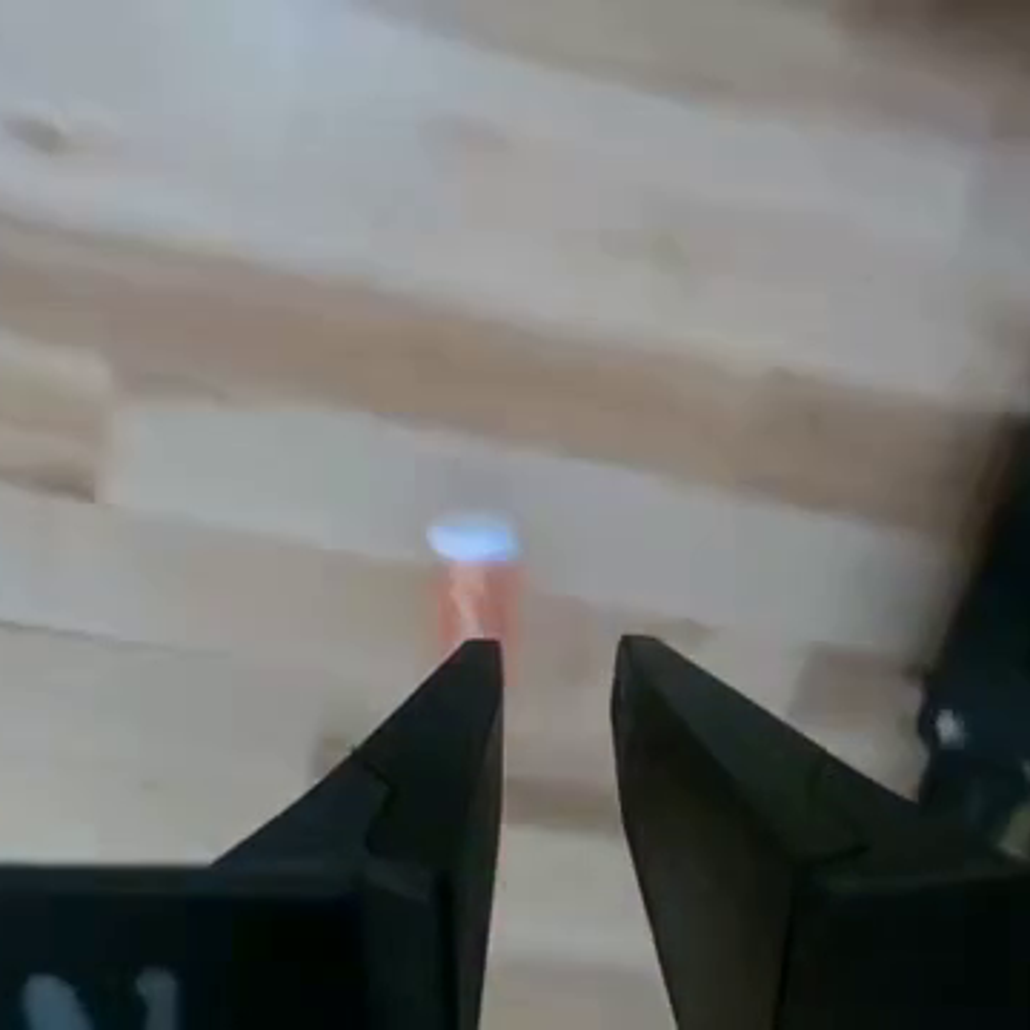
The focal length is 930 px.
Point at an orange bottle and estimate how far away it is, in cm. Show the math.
Position in the image: (473, 596)
Opposite edges: (442, 584), (516, 573)
Span in the image = sqrt((516 - 442)^2 + (584 - 573)^2) = 75 px
Actual span ≈ 2.4 cm
Depth = focal length * actual span / span in the image = 930 * 2.4 / 75 = 29.8 cm
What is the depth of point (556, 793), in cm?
32.7
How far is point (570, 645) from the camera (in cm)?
31.2
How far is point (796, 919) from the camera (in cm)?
6.3
